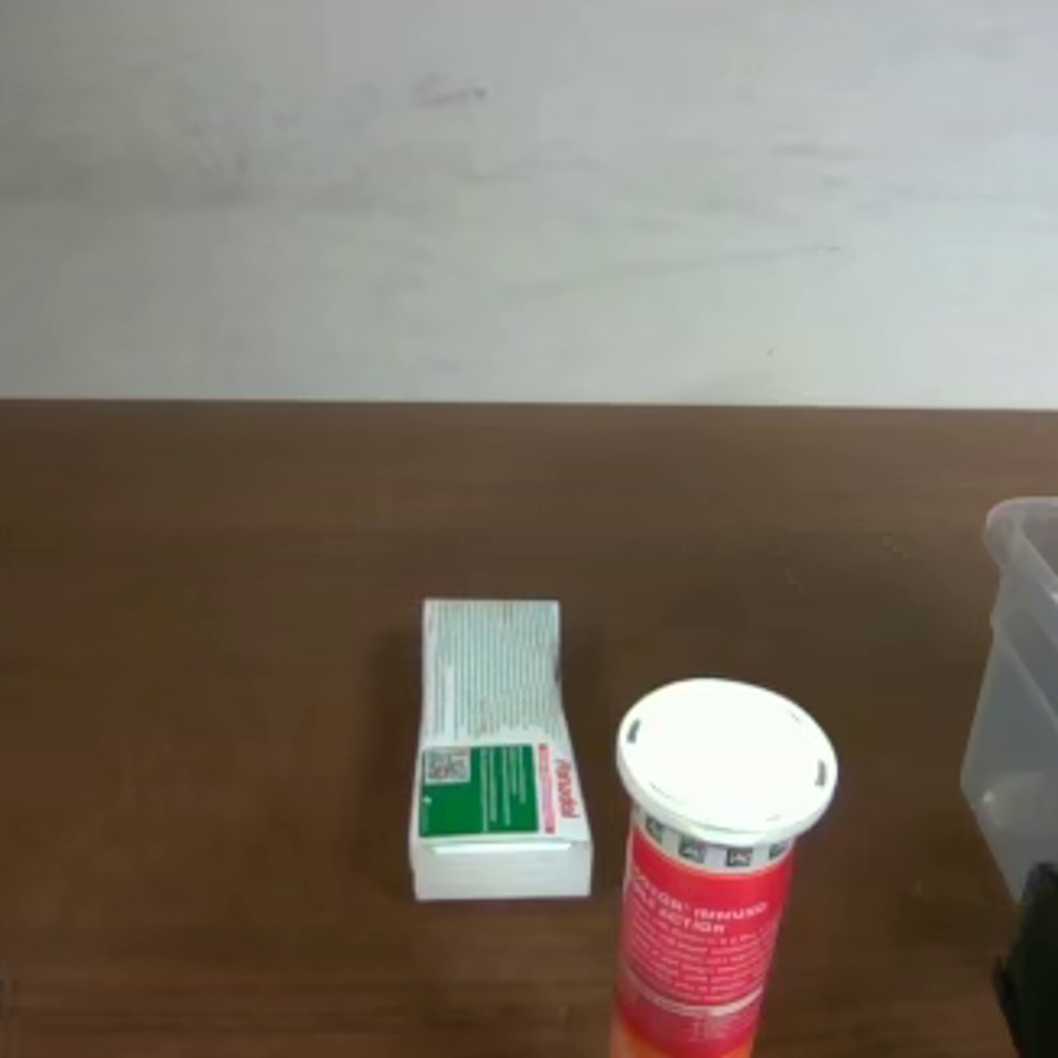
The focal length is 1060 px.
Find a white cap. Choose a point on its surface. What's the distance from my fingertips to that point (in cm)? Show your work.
Where the fingertips would meet: pixel (497, 927), depth ≈ 9.5 cm
White cap: pixel (725, 757), depth ≈ 16.2 cm
Ahead = object depth − fingertip depth = 16.2 − 9.5 = 6.7 cm
Right of the fingertips ≈ 3.4 cm
Down from the fingertips ≈ -0.2 cm
Distance = √(ahead² + right² + down²) = √(6.7² + 3.4² + (-0.2)²) = 7.5 cm
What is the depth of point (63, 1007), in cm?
27.7
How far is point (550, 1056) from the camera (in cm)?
26.6
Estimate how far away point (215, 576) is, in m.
0.46
